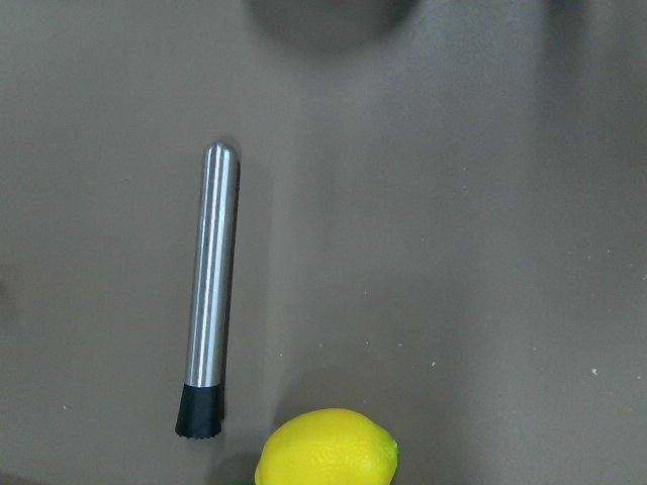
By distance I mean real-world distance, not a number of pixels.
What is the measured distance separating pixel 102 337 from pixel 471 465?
0.289m

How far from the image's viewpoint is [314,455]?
274mm

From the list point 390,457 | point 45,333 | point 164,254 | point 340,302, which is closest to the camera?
point 390,457

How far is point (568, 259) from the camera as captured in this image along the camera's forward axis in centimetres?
29.6

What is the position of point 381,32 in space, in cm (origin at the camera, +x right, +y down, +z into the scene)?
(4.0, -14.5, 32.6)

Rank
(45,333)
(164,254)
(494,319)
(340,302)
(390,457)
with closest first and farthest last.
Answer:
(390,457)
(494,319)
(340,302)
(164,254)
(45,333)

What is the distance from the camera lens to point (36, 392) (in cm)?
38.6

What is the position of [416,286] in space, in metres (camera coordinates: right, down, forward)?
(0.062, 0.031, 0.317)

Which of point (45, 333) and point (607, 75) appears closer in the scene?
point (607, 75)

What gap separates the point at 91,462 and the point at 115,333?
0.106 m

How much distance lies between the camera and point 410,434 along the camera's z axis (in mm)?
316

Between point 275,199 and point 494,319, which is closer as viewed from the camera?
point 494,319

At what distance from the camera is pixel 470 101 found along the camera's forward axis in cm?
31.2

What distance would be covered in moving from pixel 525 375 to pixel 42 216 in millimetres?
388

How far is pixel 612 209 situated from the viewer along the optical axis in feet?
0.954

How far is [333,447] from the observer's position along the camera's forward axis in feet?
0.901

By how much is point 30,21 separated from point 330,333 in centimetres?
36.4

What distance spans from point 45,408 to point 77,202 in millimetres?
172

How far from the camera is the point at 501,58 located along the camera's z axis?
12.11 inches

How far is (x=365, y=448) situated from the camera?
0.912 feet

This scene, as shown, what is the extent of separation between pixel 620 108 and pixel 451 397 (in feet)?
0.699

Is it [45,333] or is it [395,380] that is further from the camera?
[45,333]

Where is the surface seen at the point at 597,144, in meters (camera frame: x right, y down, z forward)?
(0.172, -0.060, 0.293)
